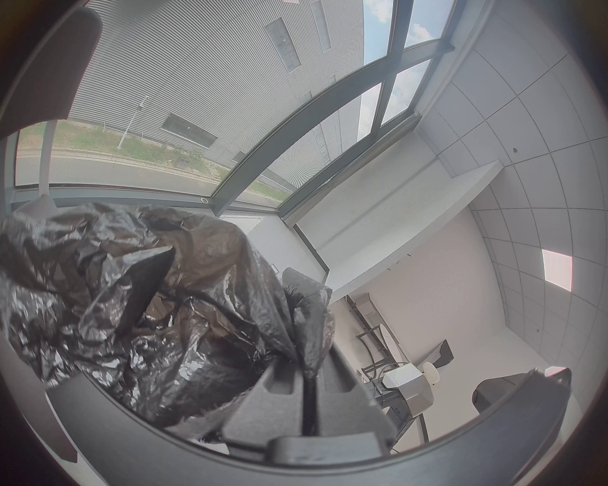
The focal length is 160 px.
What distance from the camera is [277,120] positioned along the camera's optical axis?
1029 millimetres

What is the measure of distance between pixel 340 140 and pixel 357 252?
1.761 meters

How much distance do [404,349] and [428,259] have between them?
5.988 feet

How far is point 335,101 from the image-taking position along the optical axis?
969mm

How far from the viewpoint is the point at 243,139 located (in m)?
1.001

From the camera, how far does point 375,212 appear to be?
8.807 feet

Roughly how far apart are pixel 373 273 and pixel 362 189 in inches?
64.22

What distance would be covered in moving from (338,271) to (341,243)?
2.075ft

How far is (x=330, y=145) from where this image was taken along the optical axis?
6.132 feet

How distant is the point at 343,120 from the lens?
1.479 m

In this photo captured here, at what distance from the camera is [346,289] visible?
68.38 inches

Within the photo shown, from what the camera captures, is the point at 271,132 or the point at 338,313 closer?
the point at 271,132

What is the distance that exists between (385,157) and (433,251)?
1783 mm

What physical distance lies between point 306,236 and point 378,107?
2285 mm

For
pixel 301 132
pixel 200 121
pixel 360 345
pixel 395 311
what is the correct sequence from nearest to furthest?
1. pixel 200 121
2. pixel 301 132
3. pixel 360 345
4. pixel 395 311

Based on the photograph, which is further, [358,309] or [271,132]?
[358,309]

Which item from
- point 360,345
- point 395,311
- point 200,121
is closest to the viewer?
point 200,121

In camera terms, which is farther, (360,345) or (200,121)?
(360,345)

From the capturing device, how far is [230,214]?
5.005ft

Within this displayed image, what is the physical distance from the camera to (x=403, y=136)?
7.542 feet

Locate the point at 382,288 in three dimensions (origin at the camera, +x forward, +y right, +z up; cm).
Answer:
(257.7, 133.0, -75.6)

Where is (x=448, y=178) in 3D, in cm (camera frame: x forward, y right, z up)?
(219.2, 256.3, 116.7)

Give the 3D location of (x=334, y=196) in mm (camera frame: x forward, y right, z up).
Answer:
(2759, 528, 820)
